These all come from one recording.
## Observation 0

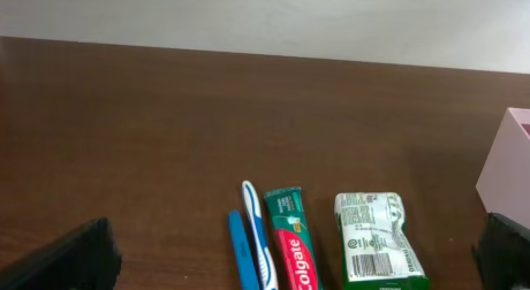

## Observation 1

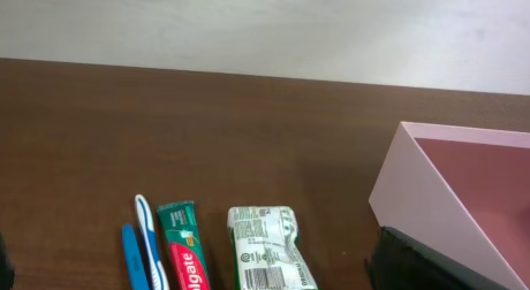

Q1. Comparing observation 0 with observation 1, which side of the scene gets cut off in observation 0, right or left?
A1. Right

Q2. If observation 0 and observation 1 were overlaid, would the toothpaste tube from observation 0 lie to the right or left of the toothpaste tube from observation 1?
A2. Right

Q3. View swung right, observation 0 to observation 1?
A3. Yes

